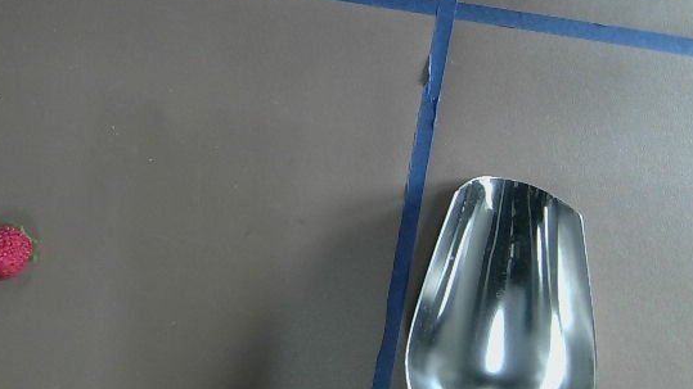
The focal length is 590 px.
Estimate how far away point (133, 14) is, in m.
0.360
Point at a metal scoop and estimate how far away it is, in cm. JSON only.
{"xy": [500, 356], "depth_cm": 32.4}
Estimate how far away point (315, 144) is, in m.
0.354
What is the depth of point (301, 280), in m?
0.354
